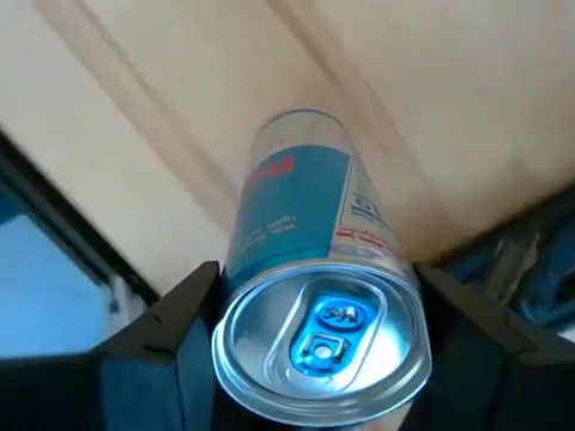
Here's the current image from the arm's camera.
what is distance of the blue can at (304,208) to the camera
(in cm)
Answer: about 9.7 centimeters
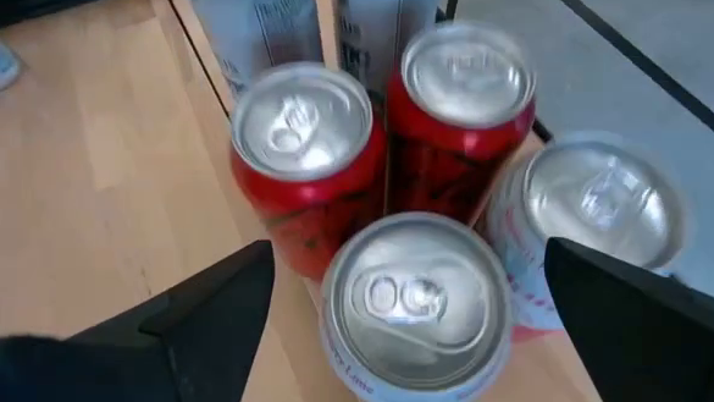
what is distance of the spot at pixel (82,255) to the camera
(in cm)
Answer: about 30.9 centimeters
